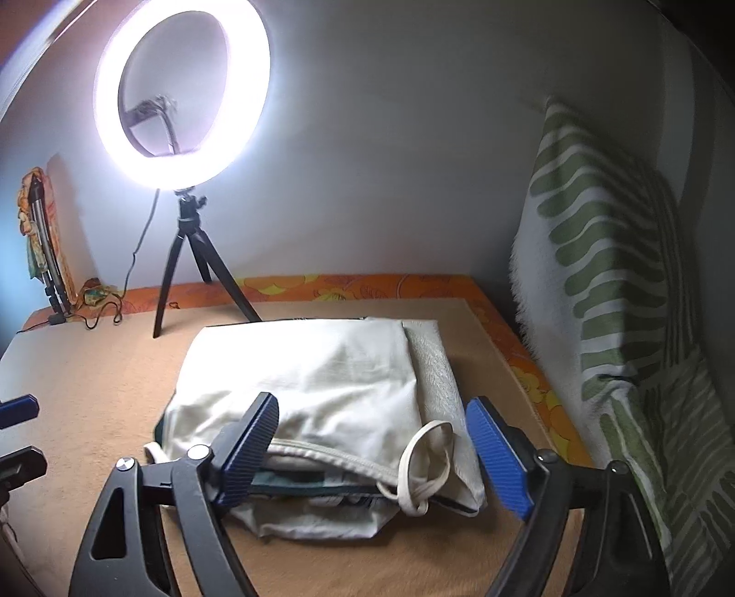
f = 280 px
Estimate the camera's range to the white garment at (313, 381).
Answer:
244 mm
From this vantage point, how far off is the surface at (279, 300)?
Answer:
459 mm
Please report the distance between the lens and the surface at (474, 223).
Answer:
514 mm
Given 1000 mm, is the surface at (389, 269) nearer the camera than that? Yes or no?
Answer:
yes
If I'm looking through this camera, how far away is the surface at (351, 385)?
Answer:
246 mm
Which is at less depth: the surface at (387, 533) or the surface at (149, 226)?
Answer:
the surface at (387, 533)
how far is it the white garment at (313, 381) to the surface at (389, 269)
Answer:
352 mm
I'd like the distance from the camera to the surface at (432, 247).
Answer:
534 mm
